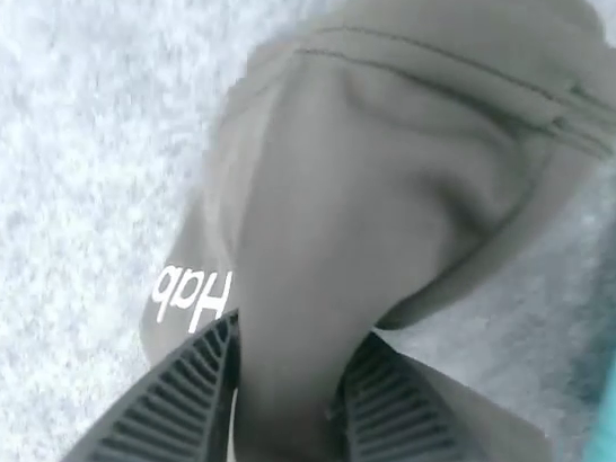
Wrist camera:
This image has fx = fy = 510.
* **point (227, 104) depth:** 23.0 centimeters
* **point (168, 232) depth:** 23.7 centimeters
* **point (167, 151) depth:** 23.8 centimeters
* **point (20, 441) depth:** 25.6 centimeters
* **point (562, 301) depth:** 19.4 centimeters
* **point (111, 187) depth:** 24.6 centimeters
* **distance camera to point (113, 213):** 24.5 centimeters
